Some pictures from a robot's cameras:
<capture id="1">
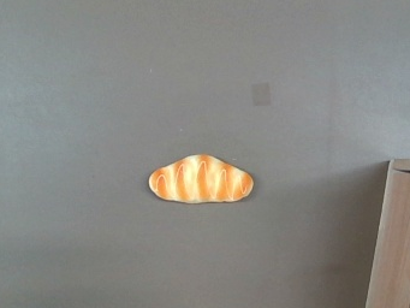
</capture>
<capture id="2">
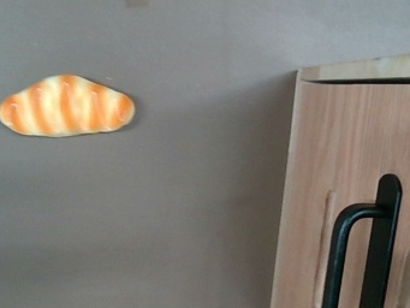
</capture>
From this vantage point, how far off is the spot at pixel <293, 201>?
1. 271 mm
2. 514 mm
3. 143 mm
2
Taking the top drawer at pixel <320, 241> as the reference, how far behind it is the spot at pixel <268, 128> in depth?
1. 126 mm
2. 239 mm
1
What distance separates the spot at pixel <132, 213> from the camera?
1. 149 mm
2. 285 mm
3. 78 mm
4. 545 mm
4
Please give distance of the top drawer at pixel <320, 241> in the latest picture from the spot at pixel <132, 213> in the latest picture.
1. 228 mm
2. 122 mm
1
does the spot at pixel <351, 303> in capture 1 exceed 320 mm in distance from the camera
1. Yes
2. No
1
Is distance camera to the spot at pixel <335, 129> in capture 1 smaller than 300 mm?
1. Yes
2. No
2
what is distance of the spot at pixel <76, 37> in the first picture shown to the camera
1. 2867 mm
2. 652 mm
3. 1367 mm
2
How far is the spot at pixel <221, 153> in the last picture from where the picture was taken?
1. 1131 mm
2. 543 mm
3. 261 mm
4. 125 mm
2
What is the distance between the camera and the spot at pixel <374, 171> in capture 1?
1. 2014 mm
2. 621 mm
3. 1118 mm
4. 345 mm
2
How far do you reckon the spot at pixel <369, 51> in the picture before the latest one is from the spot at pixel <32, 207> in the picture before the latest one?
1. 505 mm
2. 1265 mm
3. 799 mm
1
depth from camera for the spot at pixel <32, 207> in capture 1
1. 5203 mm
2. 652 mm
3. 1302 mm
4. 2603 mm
2
